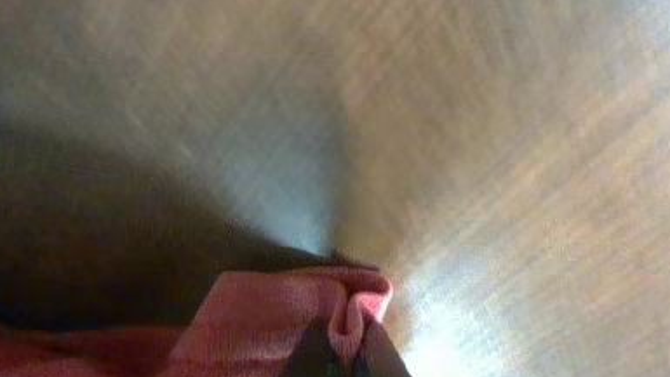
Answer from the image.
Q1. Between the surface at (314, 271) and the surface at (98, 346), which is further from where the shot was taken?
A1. surface at (98, 346)

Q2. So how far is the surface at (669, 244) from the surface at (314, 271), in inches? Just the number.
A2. 2.2

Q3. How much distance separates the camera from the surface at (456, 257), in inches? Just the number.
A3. 3.6

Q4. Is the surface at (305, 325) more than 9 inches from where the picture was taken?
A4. No.

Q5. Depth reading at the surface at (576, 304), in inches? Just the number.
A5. 3.7

